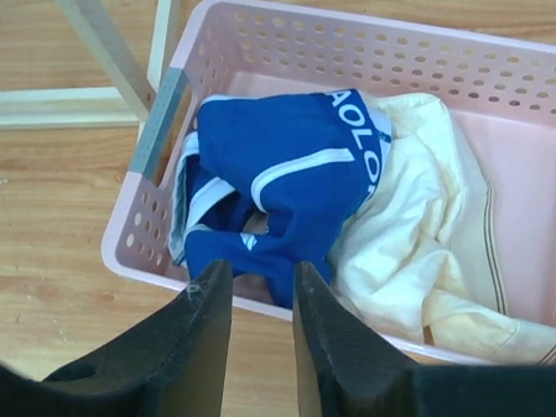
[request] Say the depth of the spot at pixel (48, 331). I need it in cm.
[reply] 39.6
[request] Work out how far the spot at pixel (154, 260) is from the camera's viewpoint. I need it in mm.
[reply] 373
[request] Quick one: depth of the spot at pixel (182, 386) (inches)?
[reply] 2.9
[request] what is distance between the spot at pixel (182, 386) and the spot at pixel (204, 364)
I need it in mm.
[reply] 20
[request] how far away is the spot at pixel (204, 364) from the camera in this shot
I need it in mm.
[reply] 94
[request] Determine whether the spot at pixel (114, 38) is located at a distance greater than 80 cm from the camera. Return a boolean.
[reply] false
